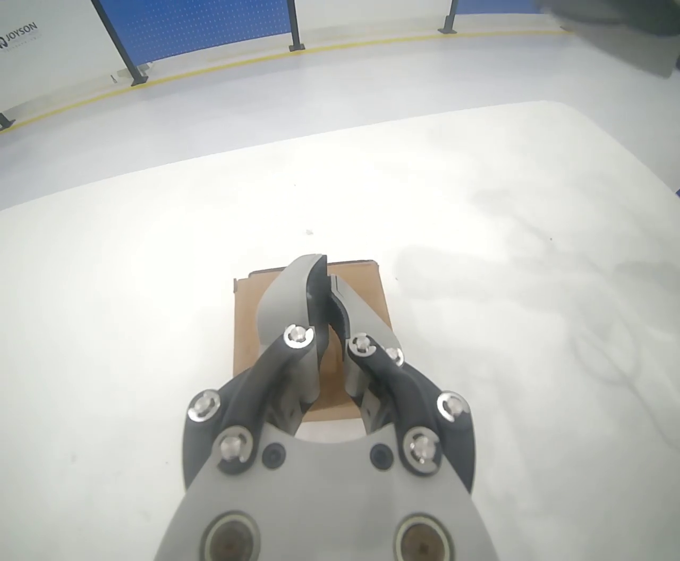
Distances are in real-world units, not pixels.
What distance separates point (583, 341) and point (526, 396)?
7.5 centimetres

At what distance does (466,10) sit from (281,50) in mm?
1787

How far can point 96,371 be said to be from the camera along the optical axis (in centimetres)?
21.1

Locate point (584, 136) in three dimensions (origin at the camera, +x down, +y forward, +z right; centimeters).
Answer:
(-21.0, 33.9, 37.1)

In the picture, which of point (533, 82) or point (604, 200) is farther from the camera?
point (533, 82)

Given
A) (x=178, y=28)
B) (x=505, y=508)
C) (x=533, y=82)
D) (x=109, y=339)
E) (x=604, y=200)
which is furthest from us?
(x=178, y=28)

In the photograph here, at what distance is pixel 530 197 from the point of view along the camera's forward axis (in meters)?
0.283

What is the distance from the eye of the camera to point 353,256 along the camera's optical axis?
0.838ft

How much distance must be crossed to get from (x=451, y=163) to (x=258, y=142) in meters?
1.602

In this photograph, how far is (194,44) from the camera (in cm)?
216.2

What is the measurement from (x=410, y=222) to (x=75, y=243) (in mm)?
397

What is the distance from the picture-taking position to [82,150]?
176.8 cm

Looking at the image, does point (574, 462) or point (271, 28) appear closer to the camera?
point (574, 462)

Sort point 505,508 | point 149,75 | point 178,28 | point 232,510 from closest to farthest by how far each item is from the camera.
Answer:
point 232,510 → point 505,508 → point 178,28 → point 149,75

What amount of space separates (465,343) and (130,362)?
11.22 inches

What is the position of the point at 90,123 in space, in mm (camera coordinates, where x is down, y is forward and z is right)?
(-1324, 1972, -2026)

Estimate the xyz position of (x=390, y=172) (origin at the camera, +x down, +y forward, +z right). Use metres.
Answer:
(-0.136, 0.317, 0.076)

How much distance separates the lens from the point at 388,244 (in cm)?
26.1

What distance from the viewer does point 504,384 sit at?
0.618 ft

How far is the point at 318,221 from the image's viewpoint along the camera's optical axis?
0.283 m

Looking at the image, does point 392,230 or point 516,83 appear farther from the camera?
point 516,83

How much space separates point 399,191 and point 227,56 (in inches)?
119.13

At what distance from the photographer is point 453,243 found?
25.7cm
